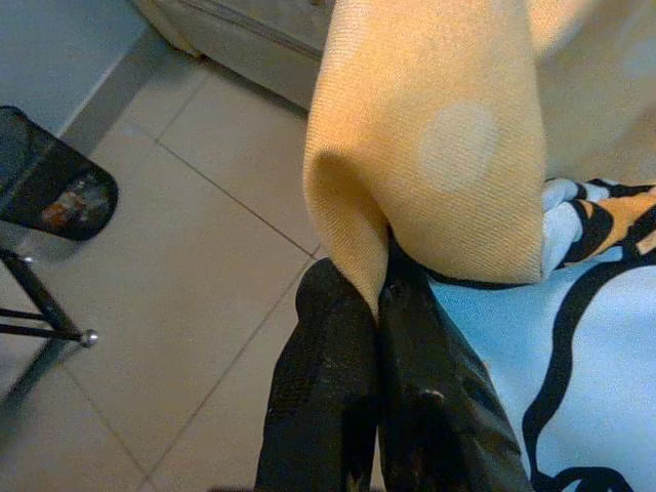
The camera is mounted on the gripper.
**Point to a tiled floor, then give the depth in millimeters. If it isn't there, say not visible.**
(x=185, y=237), 902 mm

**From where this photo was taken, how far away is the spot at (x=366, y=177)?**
The spot at (x=366, y=177) sits about 65 mm away.

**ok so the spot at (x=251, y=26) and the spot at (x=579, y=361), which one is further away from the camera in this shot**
The spot at (x=251, y=26), it's more distant.

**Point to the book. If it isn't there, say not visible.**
not visible

